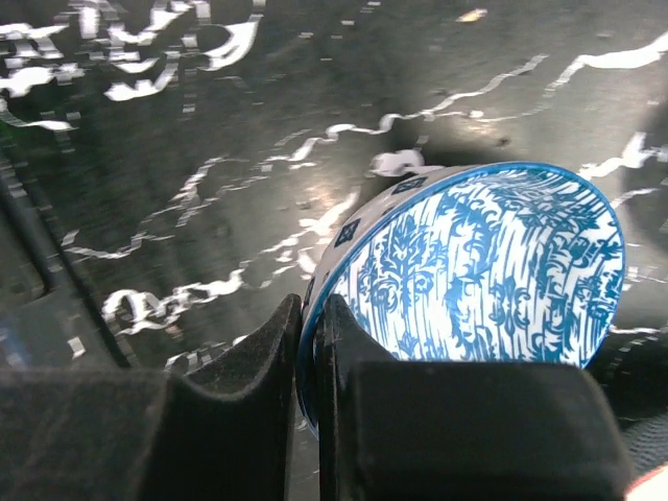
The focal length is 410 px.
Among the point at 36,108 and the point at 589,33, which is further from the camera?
the point at 36,108

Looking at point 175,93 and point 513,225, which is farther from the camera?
point 175,93

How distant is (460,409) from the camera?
3.2 centimetres

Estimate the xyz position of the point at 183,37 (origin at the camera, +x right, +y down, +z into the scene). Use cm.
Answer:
(-6.7, -9.7, 18.1)

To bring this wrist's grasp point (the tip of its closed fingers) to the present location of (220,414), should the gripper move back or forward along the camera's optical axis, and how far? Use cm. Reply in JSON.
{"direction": "back", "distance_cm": 10.3}

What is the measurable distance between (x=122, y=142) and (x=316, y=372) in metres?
0.16

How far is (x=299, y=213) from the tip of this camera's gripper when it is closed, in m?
0.06

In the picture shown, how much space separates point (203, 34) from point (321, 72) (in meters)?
0.06

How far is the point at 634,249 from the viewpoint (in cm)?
17.5

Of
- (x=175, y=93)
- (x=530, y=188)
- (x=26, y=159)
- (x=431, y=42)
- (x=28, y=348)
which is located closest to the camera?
(x=530, y=188)

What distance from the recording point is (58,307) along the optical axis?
0.24 metres

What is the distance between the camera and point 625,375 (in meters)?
0.19

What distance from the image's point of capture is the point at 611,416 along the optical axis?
0.03 meters

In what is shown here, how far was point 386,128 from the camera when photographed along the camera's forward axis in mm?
177

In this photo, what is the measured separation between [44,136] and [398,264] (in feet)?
0.63

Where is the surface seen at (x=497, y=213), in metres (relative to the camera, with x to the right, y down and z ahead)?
(0.062, -0.016, 0.157)

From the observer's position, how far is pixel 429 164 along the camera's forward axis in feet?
0.59

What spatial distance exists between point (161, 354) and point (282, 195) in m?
0.12

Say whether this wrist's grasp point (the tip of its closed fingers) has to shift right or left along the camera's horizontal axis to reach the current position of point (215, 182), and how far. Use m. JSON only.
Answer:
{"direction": "left", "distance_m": 0.050}

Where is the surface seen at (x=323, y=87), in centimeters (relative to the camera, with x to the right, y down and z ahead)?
(-0.5, -7.2, 17.7)

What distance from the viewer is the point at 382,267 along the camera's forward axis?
6.65 inches

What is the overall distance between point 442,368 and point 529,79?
0.17m

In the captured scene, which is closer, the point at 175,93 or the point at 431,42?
the point at 431,42

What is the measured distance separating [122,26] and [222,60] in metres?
0.05

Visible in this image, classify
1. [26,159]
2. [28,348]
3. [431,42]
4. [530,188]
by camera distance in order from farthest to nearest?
1. [28,348]
2. [26,159]
3. [431,42]
4. [530,188]

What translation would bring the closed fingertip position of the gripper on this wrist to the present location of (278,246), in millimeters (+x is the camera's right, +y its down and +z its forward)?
(-20, -20, 55)

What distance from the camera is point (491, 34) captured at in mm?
159
